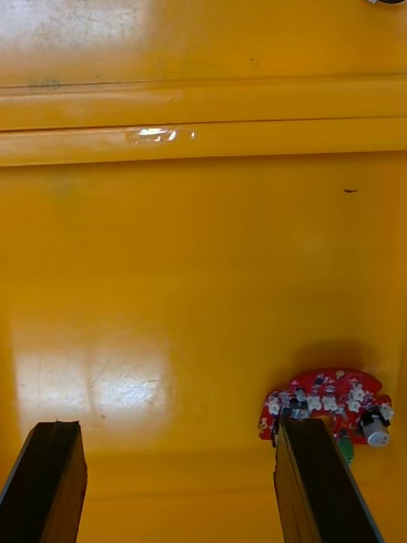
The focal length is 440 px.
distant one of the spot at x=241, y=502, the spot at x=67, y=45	the spot at x=241, y=502
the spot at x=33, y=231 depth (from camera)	26.6 centimetres
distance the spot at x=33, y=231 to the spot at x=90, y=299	5.8 centimetres
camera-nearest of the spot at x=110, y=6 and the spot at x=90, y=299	the spot at x=110, y=6
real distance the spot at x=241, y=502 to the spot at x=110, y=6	35.6 centimetres
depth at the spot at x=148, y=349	30.5 centimetres
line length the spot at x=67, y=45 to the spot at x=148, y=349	19.8 centimetres
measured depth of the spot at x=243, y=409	32.9 centimetres
